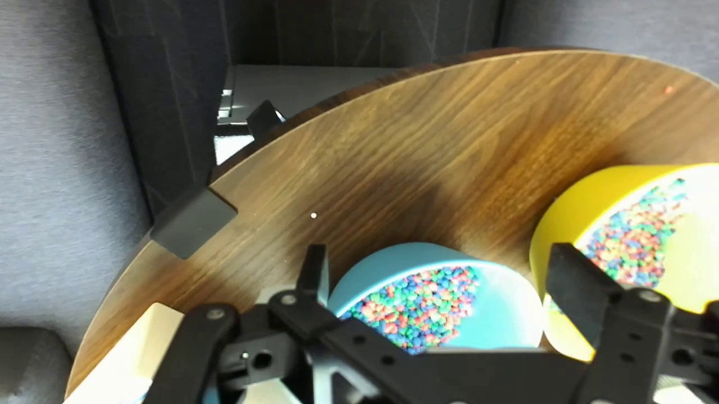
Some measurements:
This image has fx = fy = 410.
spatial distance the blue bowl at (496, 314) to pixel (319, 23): 41 inches
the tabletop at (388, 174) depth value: 11 inches
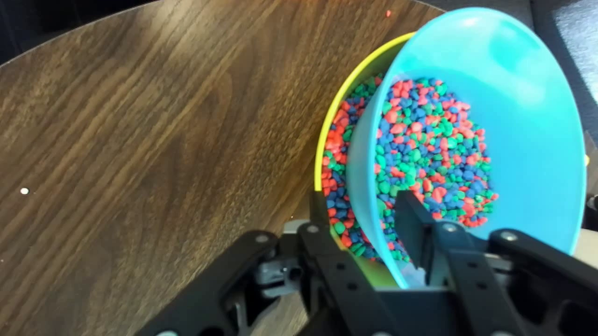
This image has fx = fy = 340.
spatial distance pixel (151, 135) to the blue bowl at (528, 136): 10 inches
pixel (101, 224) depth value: 8 inches
